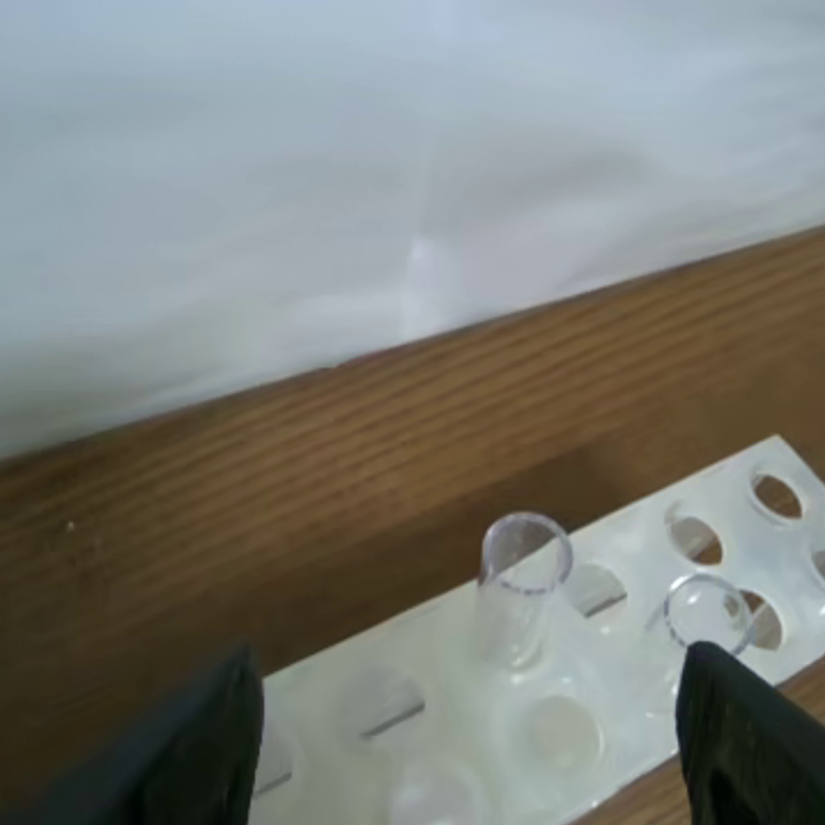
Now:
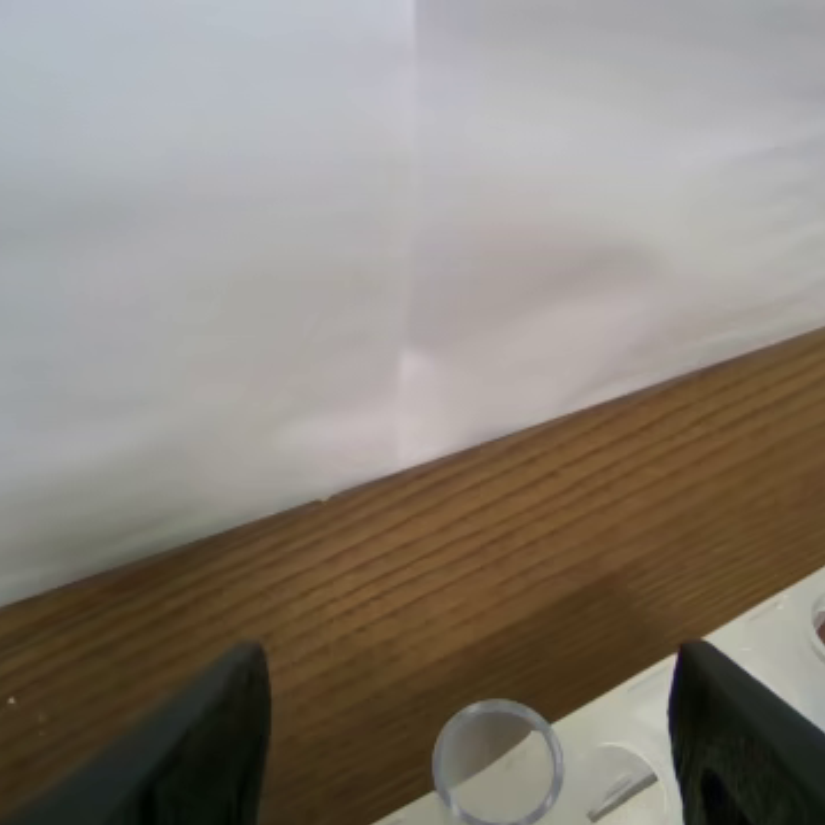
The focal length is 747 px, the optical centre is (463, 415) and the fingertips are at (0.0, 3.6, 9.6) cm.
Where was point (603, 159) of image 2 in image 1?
[609, 72]
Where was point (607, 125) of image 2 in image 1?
[616, 41]
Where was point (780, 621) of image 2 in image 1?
[725, 480]
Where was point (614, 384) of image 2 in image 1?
[597, 277]
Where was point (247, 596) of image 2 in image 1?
[268, 447]
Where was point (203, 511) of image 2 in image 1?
[223, 373]
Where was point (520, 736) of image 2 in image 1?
[546, 539]
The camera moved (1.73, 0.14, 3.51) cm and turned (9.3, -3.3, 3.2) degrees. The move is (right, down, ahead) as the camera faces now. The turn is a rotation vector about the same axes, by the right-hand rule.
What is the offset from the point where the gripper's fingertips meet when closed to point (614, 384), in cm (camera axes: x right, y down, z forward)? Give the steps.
In image 1: (597, 277)
Lens distortion: small
With the camera's turn undone = (597, 277) rotated by (-9.3, 3.3, -3.2) degrees = (635, 390)
Disparity in x = 635 - 614 = 21 px
Pixels from centre = 635 - 463 = 172 px
Depth = (focal length * move right - pixels from centre * move ahead) / disparity = (747 * 1.73 - 172 * 3.51) / 21 = (1292.31 - 603.72) / 21 = 688.59 / 21 = 32.8 cm
Right of the camera = (x - centre x) * depth / focal length = (614 - 463) * 32.8 / 747 = 6.6 cm
Down from the camera = (y - centre y) * depth / focal length = (384 - 415) * 32.8 / 747 = -1.4 cm
Offset = (right, down, depth) - fingertips = (6.6, -1.4, 32.8) - (0.0, 3.6, 9.6) = (6.6, -5.0, 23.2) cm
Is that point where the fingertips would close? no
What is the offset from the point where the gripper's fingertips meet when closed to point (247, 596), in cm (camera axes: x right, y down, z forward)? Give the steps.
In image 1: (268, 447)
Lens distortion: small
With the camera's turn undone = (268, 447) rotated by (-9.3, 3.3, -3.2) degrees = (315, 579)
Disparity in x = 315 - 247 = 68 px
Pixels from centre = 315 - 463 = -148 px
Depth = (focal length * move right - pixels from centre * move ahead) / disparity = (747 * 1.73 - (-148) * 3.51) / 68 = (1292.31 - (-519.48)) / 68 = 1811.79 / 68 = 26.6 cm
Right of the camera = (x - centre x) * depth / focal length = (247 - 463) * 26.6 / 747 = -7.7 cm
Down from the camera = (y - centre y) * depth / focal length = (596 - 415) * 26.6 / 747 = 6.4 cm
Offset = (right, down, depth) - fingertips = (-7.7, 6.4, 26.6) - (0.0, 3.6, 9.6) = (-7.7, 2.8, 17.0) cm
Is that point where the fingertips would close? no
